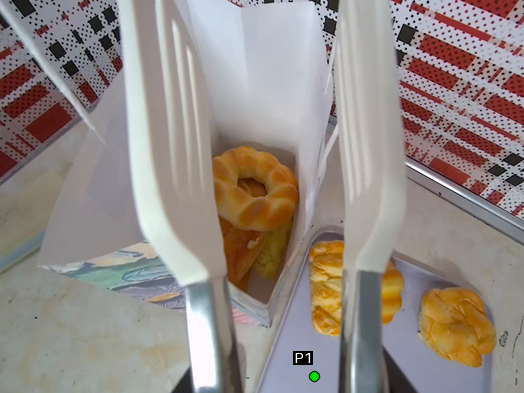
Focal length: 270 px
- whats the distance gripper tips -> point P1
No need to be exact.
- About 29 centimetres from point P1.
